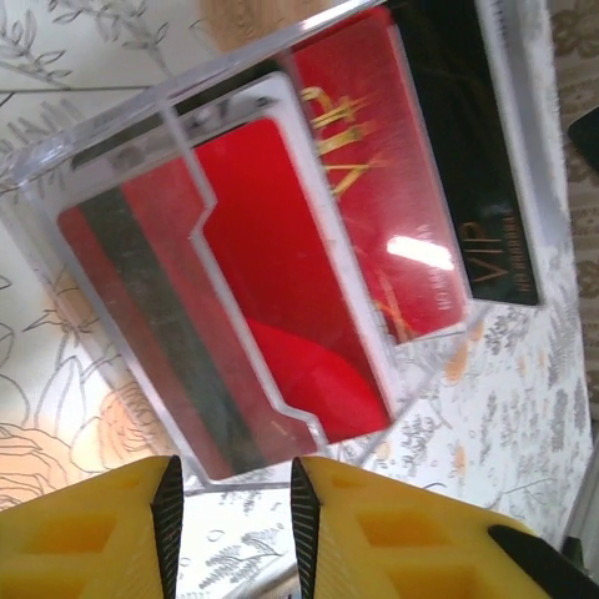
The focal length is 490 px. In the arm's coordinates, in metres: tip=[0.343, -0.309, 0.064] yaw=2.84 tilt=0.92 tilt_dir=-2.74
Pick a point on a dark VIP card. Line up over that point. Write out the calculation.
Dark VIP card: pixel (441, 31)
Where the gripper would land: (107, 443)
Gap right in the picture ≈ 0.039 m
Gap up in the picture ≈ 0.095 m
Picture right, in the arm's axes = (cos(yaw), sin(yaw)) = (cos(2.84), sin(2.84)) = (-0.955, 0.297)
Picture up, in the arm's axes = (-sin(yaw), cos(yaw)) = (-0.297, -0.955)
Move = gap right * picture right + gap up * picture up = 0.039 * (-0.955, 0.297) + 0.095 * (-0.297, -0.955) = (-0.065, -0.079) m
New position = tip + move = (0.343, -0.309) + (-0.065, -0.079) = (0.278, -0.388) m
Length of the move = sqrt((-0.065)^2 + (-0.079)^2) = 0.102 m
Lined up already (within 0.02 m)? 0.102 >= 0.02, so no
